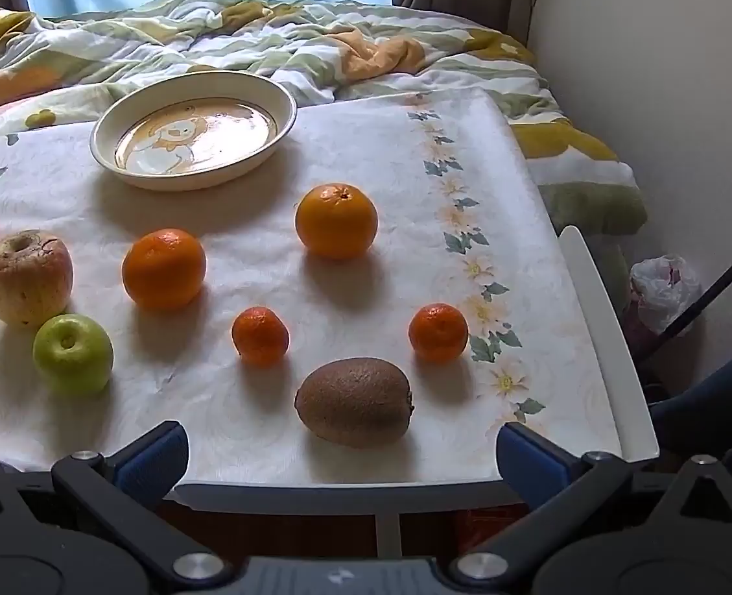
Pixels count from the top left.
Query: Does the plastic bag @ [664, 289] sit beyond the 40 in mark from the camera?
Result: No.
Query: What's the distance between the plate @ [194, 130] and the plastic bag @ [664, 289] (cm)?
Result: Straight line: 75.8 cm.
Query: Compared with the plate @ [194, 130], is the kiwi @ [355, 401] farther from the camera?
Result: No.
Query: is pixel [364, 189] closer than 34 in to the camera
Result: Yes.
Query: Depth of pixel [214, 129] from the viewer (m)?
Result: It's 0.433 m away.
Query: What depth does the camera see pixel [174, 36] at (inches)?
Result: It's 38.1 in away.
